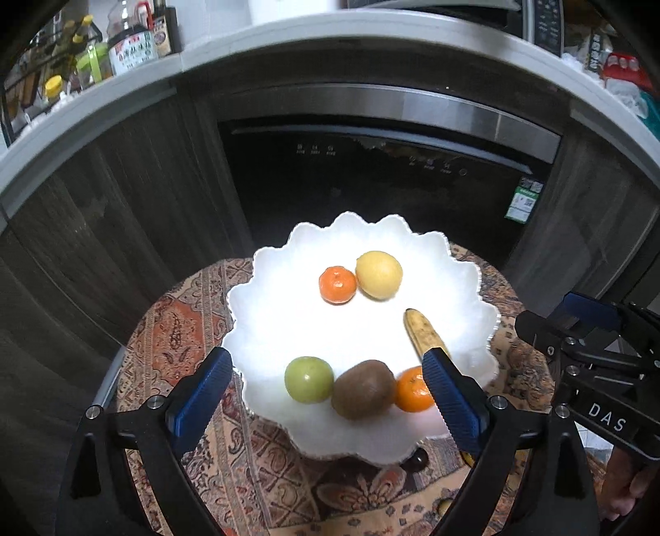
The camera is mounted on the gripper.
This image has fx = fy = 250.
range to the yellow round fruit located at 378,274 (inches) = 11
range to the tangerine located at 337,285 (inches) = 12
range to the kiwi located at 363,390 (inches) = 8
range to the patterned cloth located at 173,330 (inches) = 12
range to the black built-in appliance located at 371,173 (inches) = 16
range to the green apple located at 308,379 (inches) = 9
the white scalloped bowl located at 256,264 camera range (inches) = 12
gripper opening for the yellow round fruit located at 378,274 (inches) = 2
